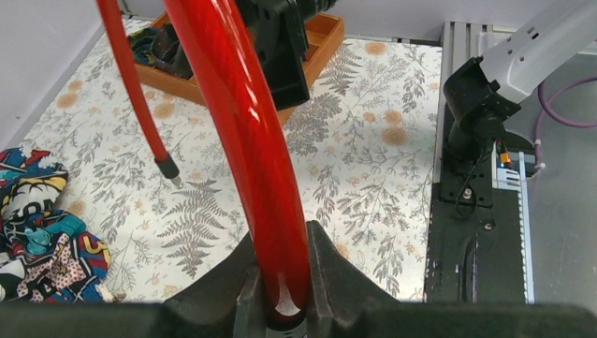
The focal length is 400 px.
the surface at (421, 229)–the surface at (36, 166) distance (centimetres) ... 62
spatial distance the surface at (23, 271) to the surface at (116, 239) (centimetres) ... 13
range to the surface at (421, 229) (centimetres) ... 55
